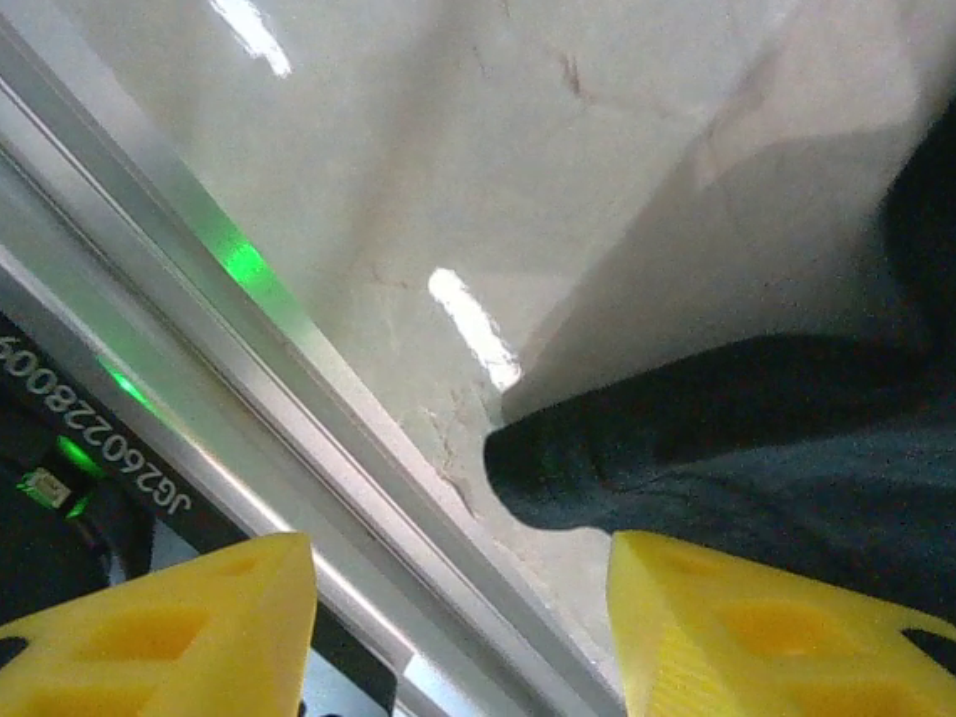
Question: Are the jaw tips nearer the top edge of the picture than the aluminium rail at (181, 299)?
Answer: no

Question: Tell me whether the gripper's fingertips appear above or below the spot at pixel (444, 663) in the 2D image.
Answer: above

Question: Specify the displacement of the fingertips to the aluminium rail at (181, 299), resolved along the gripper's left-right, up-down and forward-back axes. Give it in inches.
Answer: left by 2.1 inches, up by 0.8 inches, forward by 1.9 inches

